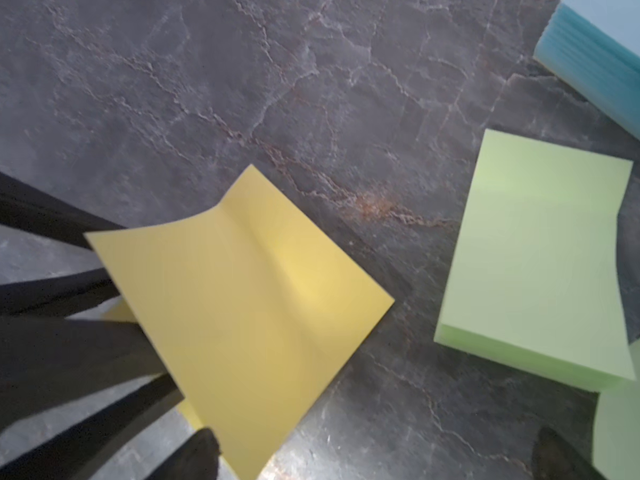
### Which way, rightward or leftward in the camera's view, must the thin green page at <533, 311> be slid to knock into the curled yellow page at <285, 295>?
leftward

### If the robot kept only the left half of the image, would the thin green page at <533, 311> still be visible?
no

